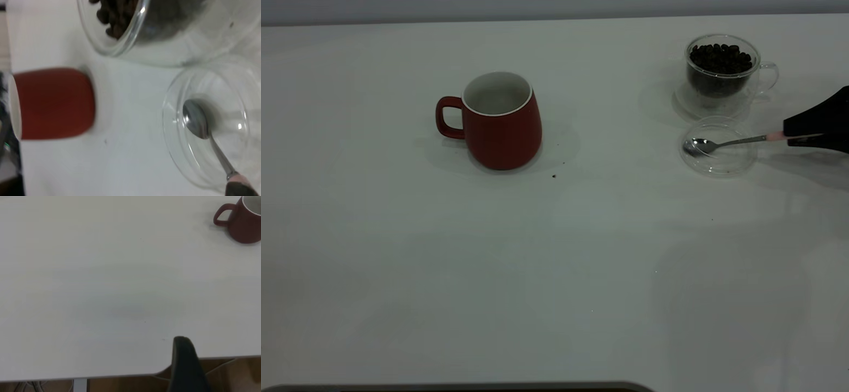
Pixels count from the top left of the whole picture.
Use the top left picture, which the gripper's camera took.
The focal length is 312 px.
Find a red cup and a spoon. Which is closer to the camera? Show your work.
Red cup: pixel (52, 103), depth ≈ 35.8 cm
Spoon: pixel (198, 120), depth ≈ 19.5 cm
Depths: 19.5 < 35.8
Closer: spoon
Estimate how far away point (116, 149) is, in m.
0.340
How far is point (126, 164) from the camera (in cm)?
32.2
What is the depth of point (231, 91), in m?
0.181
